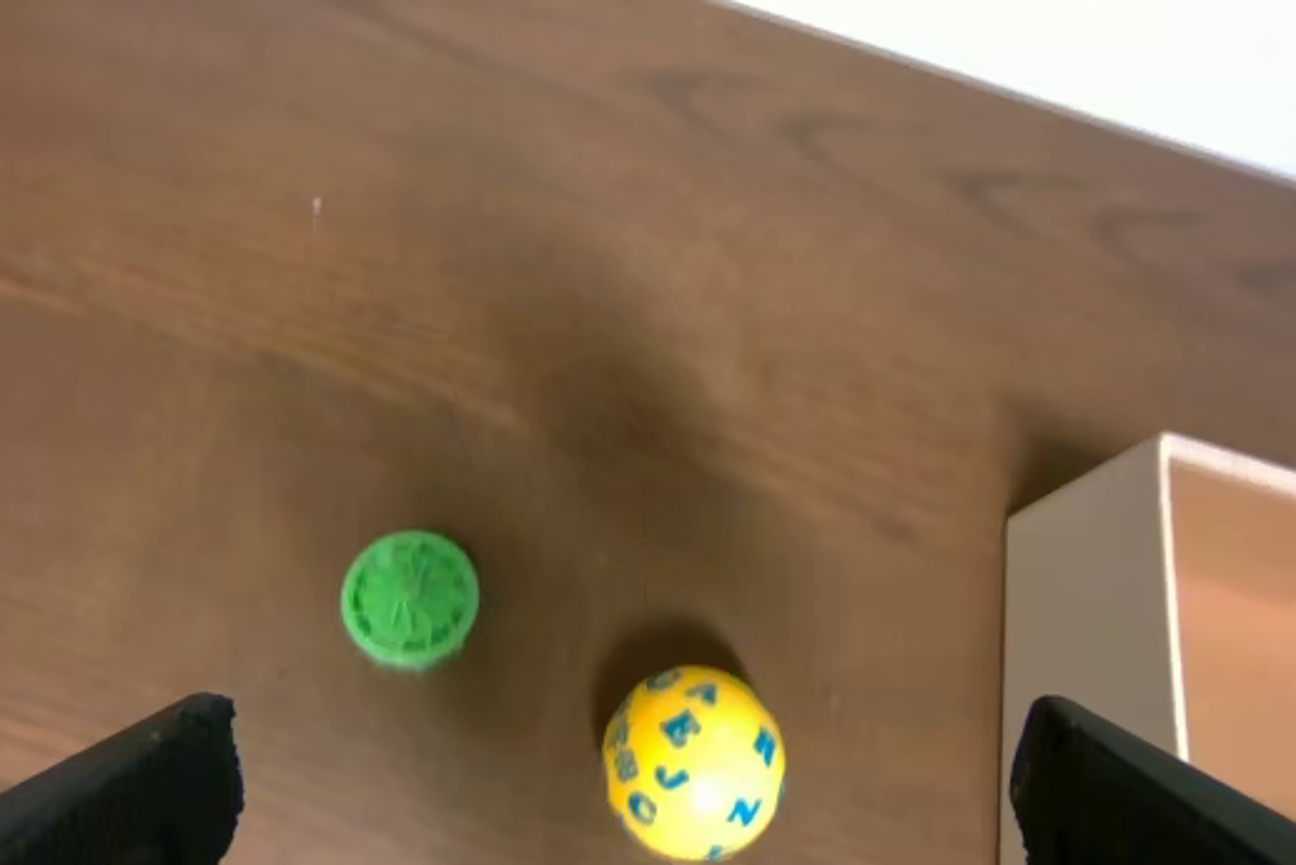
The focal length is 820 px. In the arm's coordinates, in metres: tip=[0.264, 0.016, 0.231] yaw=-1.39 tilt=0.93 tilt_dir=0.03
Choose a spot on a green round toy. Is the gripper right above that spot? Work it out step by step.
Green round toy: pixel (412, 590)
Where the gripper would land: (489, 819)
Offset right in the picture ≈ -0.036 m
Offset up in the picture ≈ 0.079 m
Picture right, in the arm's axes = (cos(yaw), sin(yaw)) = (cos(-1.39), sin(-1.39)) = (0.180, -0.984)
Picture up, in the arm's axes = (-sin(yaw), cos(yaw)) = (0.984, 0.180)
Move = offset right × picture right + offset up × picture up = -0.036 × (0.180, -0.984) + 0.079 × (0.984, 0.180) = (0.071, 0.050) m
New position = tip + move = (0.264, 0.016) + (0.071, 0.050) = (0.335, 0.066) m
Distance to move = √(0.071² + 0.050²) = 0.087 m
Lined up (within 0.02 m)? 0.087 ≥ 0.02, so no
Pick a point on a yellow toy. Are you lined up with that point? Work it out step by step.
Yellow toy: pixel (695, 755)
Where the gripper would land: (489, 819)
Offset right in the picture ≈ 0.063 m
Offset up in the picture ≈ 0.018 m
Picture right, in the arm's axes = (cos(yaw), sin(yaw)) = (cos(-1.39), sin(-1.39)) = (0.180, -0.984)
Picture up, in the arm's axes = (-sin(yaw), cos(yaw)) = (0.984, 0.180)
Move = offset right × picture right + offset up × picture up = 0.063 × (0.180, -0.984) + 0.018 × (0.984, 0.180) = (0.029, -0.059) m
New position = tip + move = (0.264, 0.016) + (0.029, -0.059) = (0.293, -0.043) m
Distance to move = √(0.029² + (-0.059)²) = 0.066 m
Lined up (within 0.02 m)? 0.066 ≥ 0.02, so no
